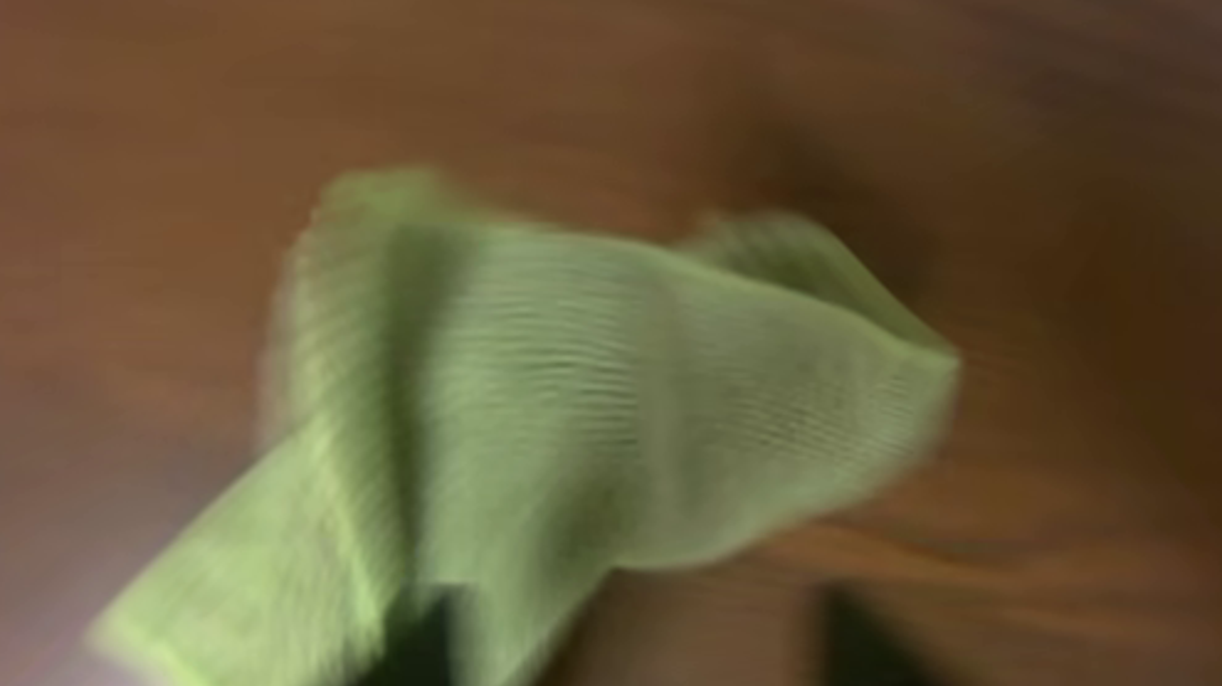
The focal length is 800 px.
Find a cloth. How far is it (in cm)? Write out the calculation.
Pixel: (578, 403)
Edge pixels: (97, 635), (802, 221)
Size in the image = sqrt((802 - 97)^2 + (635 - 221)^2) = 818 px
True size ≈ 27.8 cm
Depth = focal length * true size / size in the image = 800 * 27.8 / 818 = 27.2 cm
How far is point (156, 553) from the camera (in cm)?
26.7
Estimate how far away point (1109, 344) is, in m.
0.287
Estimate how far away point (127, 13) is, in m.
0.291
